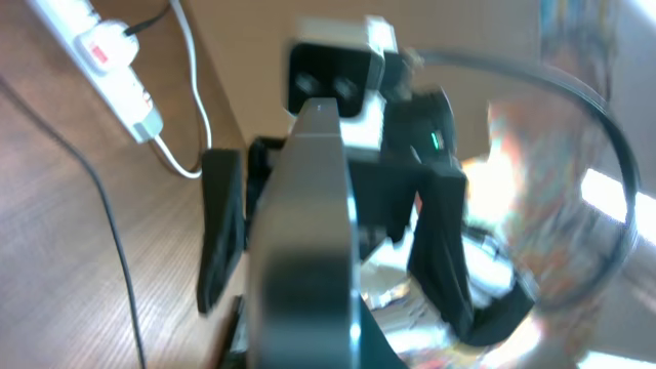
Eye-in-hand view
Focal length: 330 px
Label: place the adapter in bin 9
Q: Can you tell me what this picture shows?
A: A close-up view of a robotic gripper with black parts over a brown wood-grain surface, with a white power strip and cables nearby and a blurry, bright room behind.
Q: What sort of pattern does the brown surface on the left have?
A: Wood grain
Q: Identify whichever of the point at 125,96 and the spot at 424,196 lies farther from the camera.
A: the point at 125,96
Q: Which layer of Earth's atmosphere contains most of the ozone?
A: The stratosphere
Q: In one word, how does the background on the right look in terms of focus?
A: Blurry
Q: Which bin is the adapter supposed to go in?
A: Bin 9
